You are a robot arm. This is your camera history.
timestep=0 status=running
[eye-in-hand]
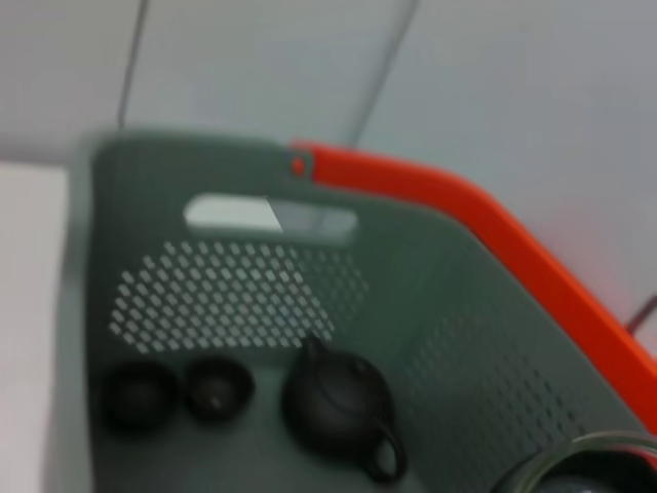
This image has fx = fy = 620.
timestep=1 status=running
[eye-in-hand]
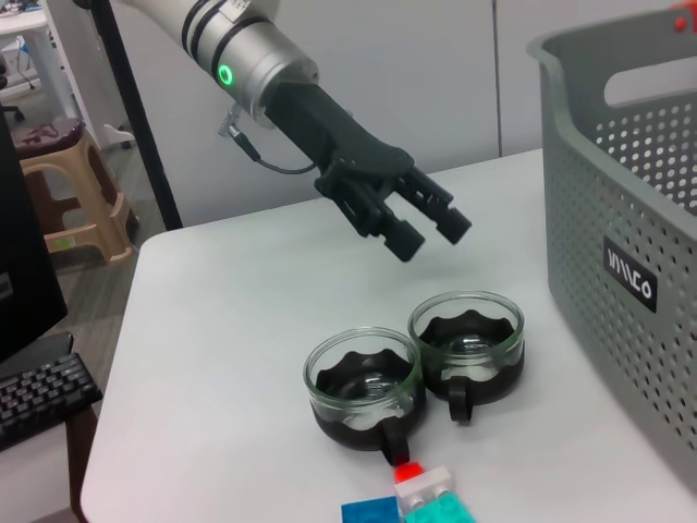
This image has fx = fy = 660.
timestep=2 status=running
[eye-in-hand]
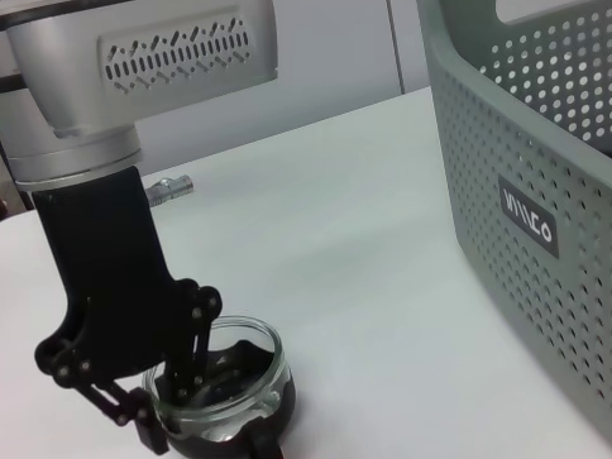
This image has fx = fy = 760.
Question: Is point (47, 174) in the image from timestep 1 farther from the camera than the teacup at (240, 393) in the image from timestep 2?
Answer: yep

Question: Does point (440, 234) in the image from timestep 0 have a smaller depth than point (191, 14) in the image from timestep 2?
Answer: nope

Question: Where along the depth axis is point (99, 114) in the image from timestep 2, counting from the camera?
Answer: about 11.5 inches

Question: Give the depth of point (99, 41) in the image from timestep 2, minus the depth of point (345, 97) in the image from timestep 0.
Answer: -14.2 inches

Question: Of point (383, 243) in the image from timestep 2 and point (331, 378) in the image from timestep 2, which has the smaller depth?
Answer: point (331, 378) in the image from timestep 2

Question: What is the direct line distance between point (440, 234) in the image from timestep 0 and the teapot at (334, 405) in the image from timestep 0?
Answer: about 5.2 inches

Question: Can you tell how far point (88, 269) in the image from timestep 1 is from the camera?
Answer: about 95.0 inches

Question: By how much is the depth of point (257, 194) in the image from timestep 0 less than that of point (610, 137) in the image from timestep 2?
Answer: 7.4 inches

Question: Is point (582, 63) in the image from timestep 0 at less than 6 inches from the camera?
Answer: nope

